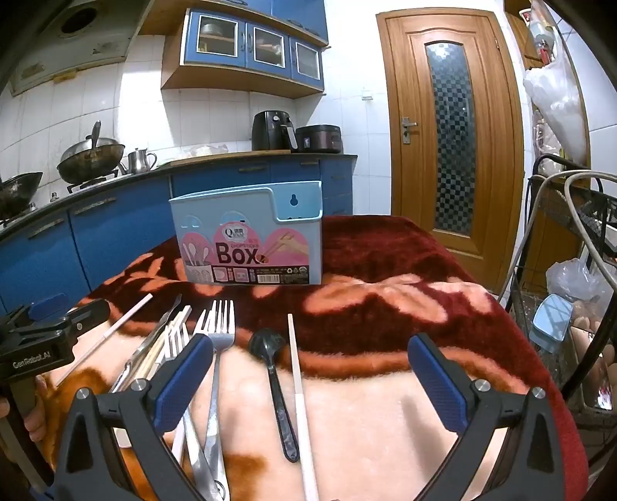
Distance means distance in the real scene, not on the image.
**Question:** Distance of pixel (323, 392) relative to pixel (415, 451)?
**Answer:** about 6.9 centimetres

**Question:** Distance of pixel (211, 233) relative to pixel (212, 171)?
**Answer:** about 66.3 centimetres

**Question:** Distance of pixel (410, 126) relative to pixel (440, 388)?
**Answer:** about 155.0 centimetres

**Question:** Depth ordering question: pixel (456, 310) in front of pixel (415, 451) relative to the camera? Answer yes or no.
**Answer:** no

**Question:** Which has the larger distance to the camera, pixel (323, 392) or pixel (211, 233)?
**Answer:** pixel (211, 233)

**Question:** Which one is less deep in the scene, pixel (440, 388) or pixel (212, 171)?
**Answer:** pixel (440, 388)

